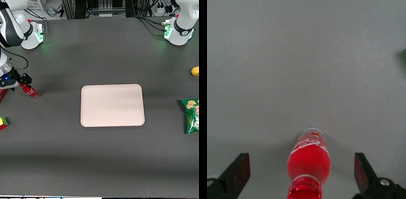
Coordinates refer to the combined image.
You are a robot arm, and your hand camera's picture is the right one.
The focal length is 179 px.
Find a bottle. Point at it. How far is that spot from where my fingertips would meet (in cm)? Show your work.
Where the fingertips would meet: pixel (300, 156), depth ~ 15.5 cm
Bottle: pixel (309, 162), depth ~ 18.8 cm
Forward = object depth - fingertip depth = 18.8 - 15.5 = 3.3 cm
Right of the fingertips ~ 0.8 cm
Down from the fingertips ~ 1.8 cm
Distance = sqrt(forward**2 + right**2 + down**2) = sqrt(3.3**2 + 0.8**2 + 1.8**2) = 3.8 cm
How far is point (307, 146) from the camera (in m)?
0.212
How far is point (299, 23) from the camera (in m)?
0.330
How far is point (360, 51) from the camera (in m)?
0.325
